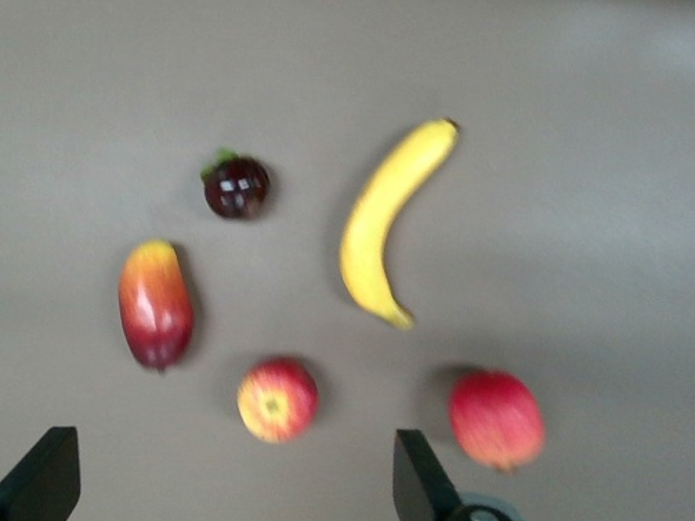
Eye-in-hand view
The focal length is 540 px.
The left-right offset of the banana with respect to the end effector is 0.149 metres right.
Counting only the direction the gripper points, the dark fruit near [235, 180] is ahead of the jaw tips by 0.319 metres.
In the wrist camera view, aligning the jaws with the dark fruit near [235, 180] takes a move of 0.020 metres left and 0.100 metres up.
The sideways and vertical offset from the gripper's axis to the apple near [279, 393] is 0.019 metres right and 0.084 metres down.
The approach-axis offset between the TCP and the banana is 0.316 metres.
